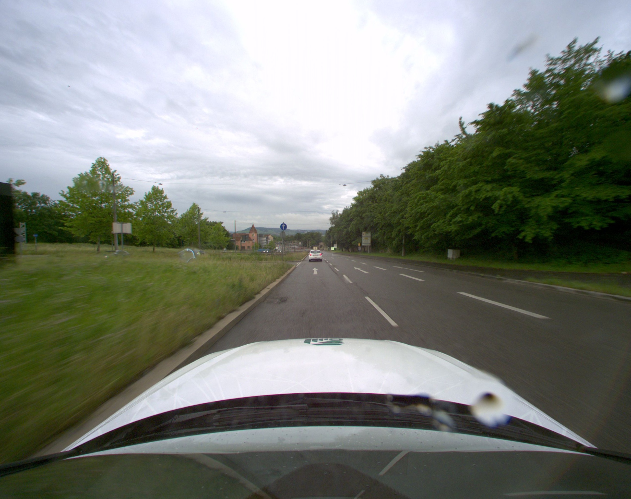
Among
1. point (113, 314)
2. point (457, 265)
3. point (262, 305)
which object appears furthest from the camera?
point (457, 265)

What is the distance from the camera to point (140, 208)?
45753 millimetres

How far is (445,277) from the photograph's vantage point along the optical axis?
38.6 ft

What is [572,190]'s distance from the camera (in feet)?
37.6

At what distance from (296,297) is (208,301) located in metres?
2.83

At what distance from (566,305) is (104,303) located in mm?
9870

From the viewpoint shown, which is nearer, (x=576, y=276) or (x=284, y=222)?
(x=576, y=276)

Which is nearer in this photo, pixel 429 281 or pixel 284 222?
pixel 429 281

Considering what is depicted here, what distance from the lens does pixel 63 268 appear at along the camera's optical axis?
23.4ft

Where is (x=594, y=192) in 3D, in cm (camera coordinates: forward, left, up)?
(1050, -1268, 255)

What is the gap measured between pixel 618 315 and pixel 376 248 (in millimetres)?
53532

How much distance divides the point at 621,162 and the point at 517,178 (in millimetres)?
6216

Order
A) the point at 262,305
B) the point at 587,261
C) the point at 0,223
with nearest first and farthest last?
the point at 262,305 < the point at 0,223 < the point at 587,261

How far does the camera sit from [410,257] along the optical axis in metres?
27.9

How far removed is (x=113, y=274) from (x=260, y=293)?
4.03m

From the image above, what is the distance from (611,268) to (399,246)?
2934 centimetres

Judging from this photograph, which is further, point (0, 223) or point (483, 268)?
point (483, 268)

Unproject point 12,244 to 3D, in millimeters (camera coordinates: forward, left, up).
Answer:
(7461, 9247, 140)

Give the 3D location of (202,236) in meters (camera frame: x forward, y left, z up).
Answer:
(62.80, 29.57, 3.34)

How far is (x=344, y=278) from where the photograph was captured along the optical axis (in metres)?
12.2

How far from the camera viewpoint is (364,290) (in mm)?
8595

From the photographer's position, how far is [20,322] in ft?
10.1

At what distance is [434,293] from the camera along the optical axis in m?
7.87
